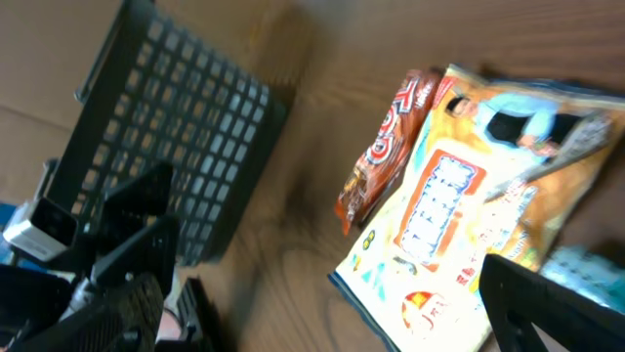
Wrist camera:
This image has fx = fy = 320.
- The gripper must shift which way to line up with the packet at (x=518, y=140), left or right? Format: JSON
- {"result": "right"}
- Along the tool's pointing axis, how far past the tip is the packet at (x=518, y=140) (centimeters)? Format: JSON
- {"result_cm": 11.1}
